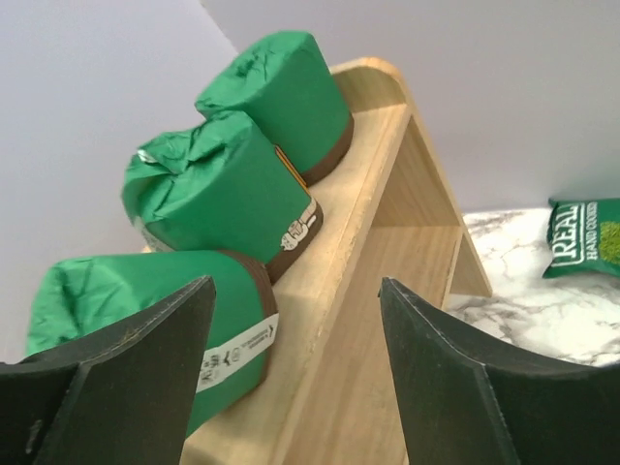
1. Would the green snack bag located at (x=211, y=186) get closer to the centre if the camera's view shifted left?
yes
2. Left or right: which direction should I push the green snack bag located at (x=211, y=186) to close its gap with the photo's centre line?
right
